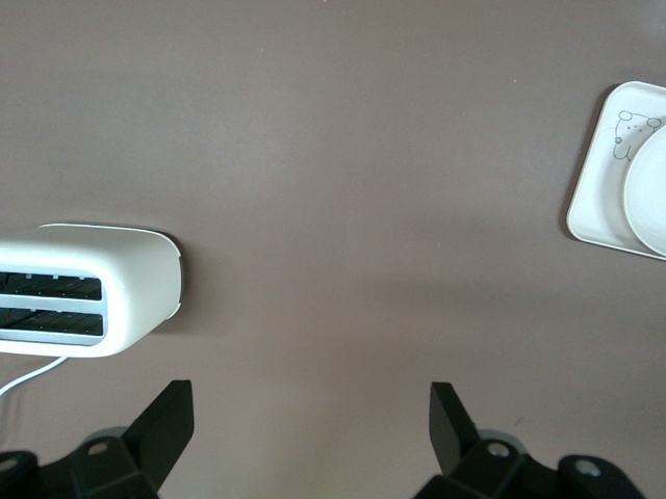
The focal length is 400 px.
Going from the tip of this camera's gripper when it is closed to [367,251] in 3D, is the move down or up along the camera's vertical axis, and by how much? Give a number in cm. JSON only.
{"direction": "up", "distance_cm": 6.7}

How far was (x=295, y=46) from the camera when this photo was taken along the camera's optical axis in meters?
0.543

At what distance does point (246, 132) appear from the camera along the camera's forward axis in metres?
0.563

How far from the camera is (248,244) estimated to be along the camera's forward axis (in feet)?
1.935

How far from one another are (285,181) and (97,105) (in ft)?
0.926

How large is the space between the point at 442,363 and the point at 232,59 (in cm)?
53.4

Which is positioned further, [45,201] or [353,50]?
[45,201]

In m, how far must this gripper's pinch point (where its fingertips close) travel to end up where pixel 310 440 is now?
0.534

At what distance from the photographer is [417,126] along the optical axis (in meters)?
0.559

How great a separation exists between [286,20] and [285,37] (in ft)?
0.073

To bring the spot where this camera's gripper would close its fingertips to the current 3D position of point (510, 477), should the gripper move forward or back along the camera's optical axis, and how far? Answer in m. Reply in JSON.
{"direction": "back", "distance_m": 0.070}

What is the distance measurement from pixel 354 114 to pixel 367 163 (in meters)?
0.069

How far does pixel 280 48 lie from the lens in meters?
0.543

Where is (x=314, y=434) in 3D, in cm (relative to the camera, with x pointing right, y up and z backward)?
(-3.4, -28.7, -64.0)

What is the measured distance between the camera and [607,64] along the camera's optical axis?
1.782 ft

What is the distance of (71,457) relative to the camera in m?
0.104

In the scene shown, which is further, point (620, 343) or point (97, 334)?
point (620, 343)

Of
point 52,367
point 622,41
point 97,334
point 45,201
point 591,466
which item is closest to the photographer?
point 591,466

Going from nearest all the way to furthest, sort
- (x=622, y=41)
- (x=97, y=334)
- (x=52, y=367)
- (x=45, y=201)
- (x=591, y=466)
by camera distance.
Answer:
(x=591, y=466), (x=97, y=334), (x=622, y=41), (x=45, y=201), (x=52, y=367)

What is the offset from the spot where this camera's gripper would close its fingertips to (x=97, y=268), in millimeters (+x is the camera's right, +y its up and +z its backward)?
(-250, 46, -272)

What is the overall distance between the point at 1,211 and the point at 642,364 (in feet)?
3.242

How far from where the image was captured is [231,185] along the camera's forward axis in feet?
1.888

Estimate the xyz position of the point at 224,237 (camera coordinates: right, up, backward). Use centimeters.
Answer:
(-16.3, 2.4, -58.8)

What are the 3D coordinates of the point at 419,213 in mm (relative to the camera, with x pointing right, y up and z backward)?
(120, 58, -580)

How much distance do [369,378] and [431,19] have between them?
0.521 metres

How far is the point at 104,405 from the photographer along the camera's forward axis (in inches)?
25.02
